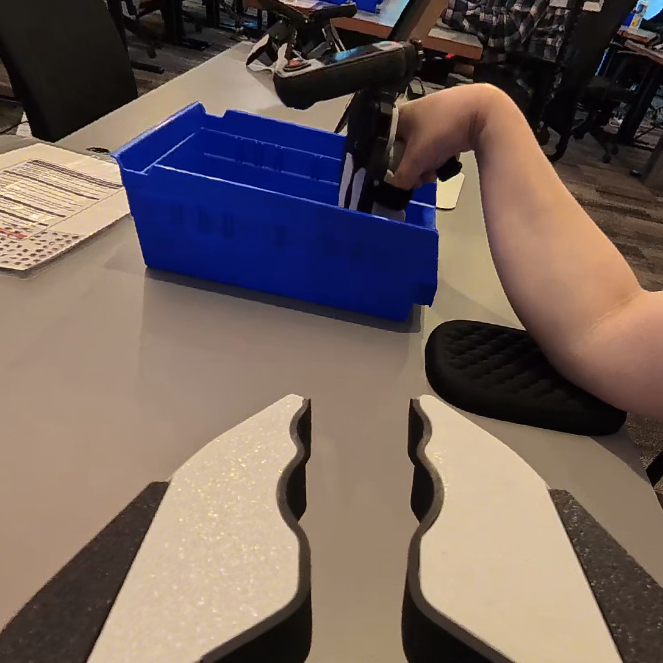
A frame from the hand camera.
Judge whether the spot at pixel (60, 229) lies more than 0.3 m away from the camera.
Yes
The spot at pixel (329, 135) or the spot at pixel (151, 217), which one's closer?
spot at pixel (151, 217)
Next: the spot at pixel (591, 180) or the spot at pixel (476, 138), which is closer to the camera?
spot at pixel (476, 138)
If you measured from the camera, would the spot at pixel (399, 191) or the spot at pixel (92, 321) be closer?
spot at pixel (92, 321)
